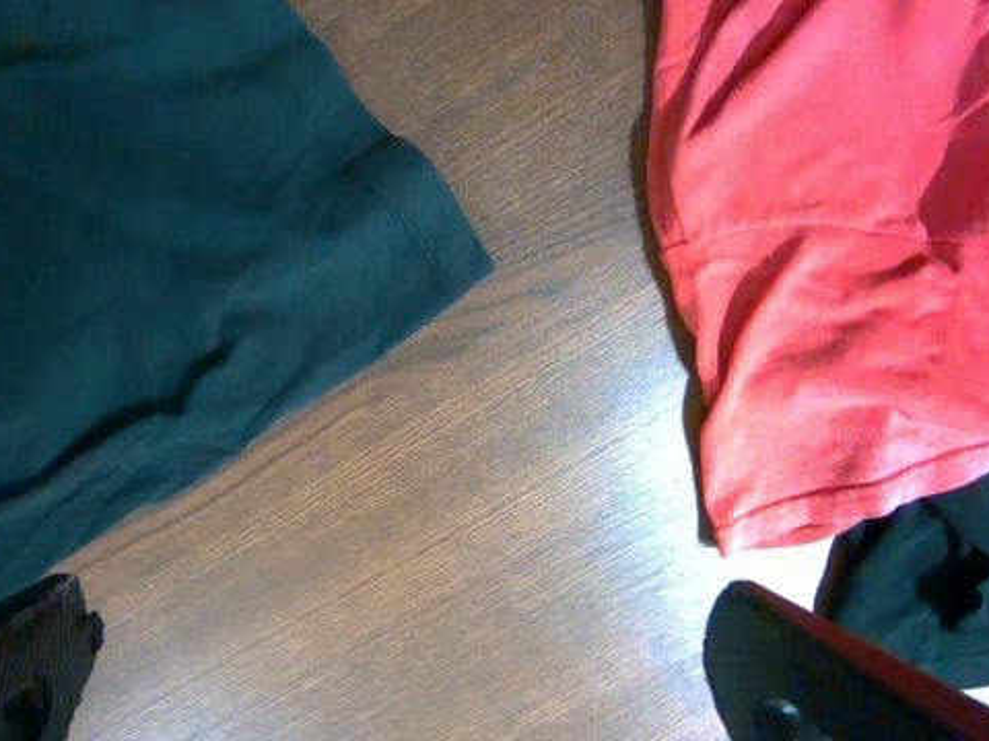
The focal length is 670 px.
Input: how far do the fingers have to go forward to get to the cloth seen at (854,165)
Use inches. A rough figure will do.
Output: Roughly 9 inches ahead of the tips.
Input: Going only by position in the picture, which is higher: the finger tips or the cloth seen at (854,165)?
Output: In the picture, the cloth seen at (854,165) appears higher than the finger tips.
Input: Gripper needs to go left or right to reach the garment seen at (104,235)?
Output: It's left for the garment seen at (104,235).
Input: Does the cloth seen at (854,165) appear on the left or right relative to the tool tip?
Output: My answer: right.
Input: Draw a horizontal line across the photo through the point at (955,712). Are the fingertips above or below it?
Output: The fingertips appear above the point at (955,712) in the photo.
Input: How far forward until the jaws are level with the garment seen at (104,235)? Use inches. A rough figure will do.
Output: Roughly 9 inches ahead of the tips.
